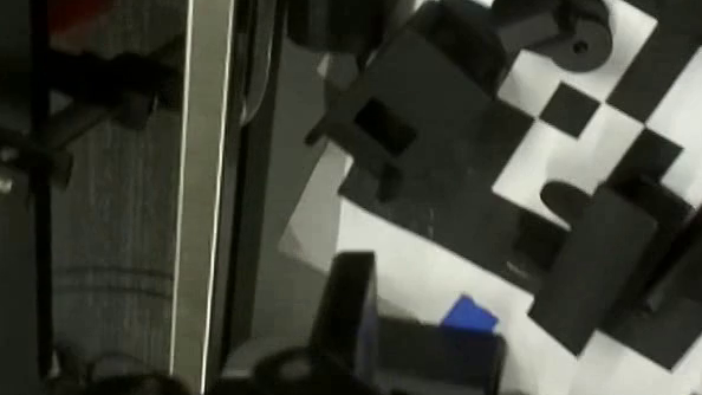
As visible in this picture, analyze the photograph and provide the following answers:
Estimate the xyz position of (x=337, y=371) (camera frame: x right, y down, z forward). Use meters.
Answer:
(-0.002, 0.023, 0.116)

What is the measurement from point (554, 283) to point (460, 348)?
72mm

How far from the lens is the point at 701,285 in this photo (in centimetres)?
37.5

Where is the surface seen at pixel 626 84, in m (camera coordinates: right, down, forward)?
(0.117, -0.048, 0.355)

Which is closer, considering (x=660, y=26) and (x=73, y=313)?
(x=660, y=26)

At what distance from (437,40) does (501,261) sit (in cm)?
13.0

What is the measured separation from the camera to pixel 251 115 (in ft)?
1.25

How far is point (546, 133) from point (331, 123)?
0.318ft

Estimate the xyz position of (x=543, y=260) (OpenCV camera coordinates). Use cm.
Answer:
(9.0, 3.0, 40.1)

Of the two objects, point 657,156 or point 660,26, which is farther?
point 657,156

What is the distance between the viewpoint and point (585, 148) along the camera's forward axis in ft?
1.22

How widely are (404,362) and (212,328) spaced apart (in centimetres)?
9.1

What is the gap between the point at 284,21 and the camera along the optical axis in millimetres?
367

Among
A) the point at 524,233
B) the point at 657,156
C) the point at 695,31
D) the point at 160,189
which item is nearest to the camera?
the point at 695,31

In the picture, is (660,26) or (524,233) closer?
(660,26)

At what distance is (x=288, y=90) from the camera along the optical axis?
1.317 feet

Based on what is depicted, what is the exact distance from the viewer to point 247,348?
0.46 metres

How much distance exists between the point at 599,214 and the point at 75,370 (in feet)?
4.45

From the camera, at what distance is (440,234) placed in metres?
0.41

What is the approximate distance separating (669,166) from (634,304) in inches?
2.75

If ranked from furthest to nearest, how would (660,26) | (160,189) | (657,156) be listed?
(160,189) → (657,156) → (660,26)

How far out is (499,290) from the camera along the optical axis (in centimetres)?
42.1

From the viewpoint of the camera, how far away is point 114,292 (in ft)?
4.75
